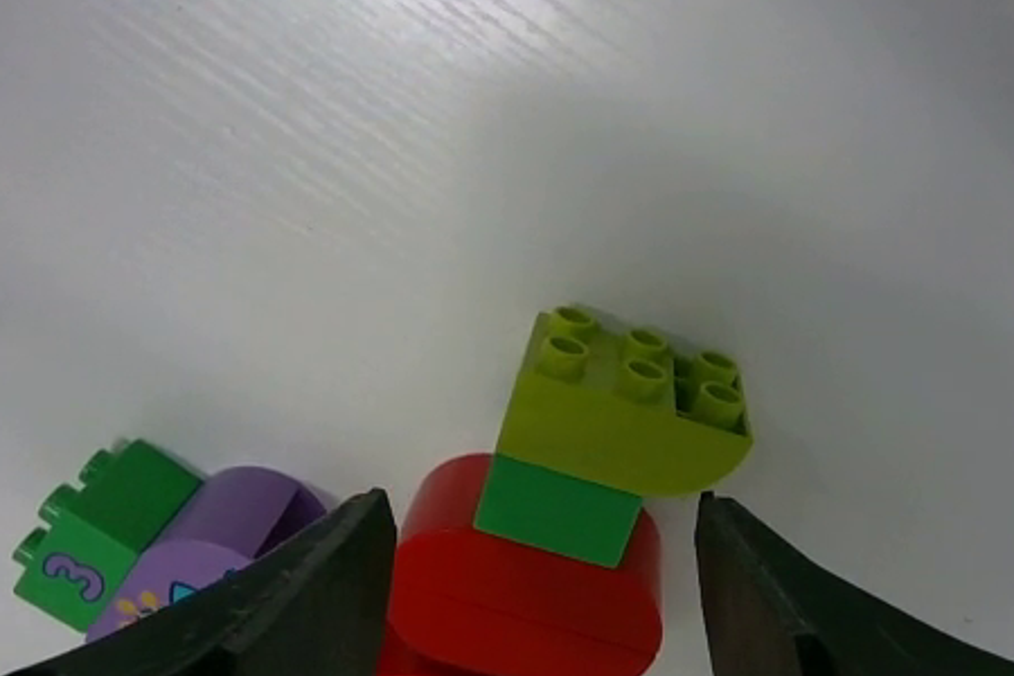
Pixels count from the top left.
Input: Does the large green lego brick at (x=75, y=559) stretch wider than 10 mm?
Output: yes
Input: If you stretched a string from the large green lego brick at (x=75, y=559) straight to the purple brick at (x=246, y=510), how long would it be?
Output: 38 mm
Input: The large green lego brick at (x=75, y=559) — real length?
Output: 44 mm
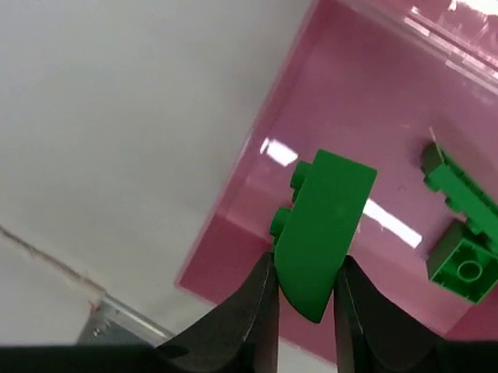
Input: If you stretched a string from the large green lego brick at (x=313, y=232) straight to the pink tray at (x=362, y=92), how long would it be?
Output: 129 mm
